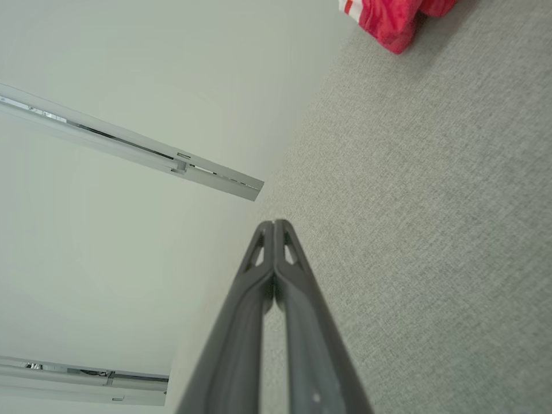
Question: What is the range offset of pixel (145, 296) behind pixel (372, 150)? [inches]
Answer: about 28.7 inches

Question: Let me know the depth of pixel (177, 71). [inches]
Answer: about 25.4 inches

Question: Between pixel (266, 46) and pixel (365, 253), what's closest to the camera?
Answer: pixel (365, 253)

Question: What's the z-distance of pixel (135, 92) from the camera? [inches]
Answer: about 25.6 inches

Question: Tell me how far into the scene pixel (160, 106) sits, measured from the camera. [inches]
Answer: about 26.7 inches

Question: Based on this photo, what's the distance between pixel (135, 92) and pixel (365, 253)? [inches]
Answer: about 26.4 inches

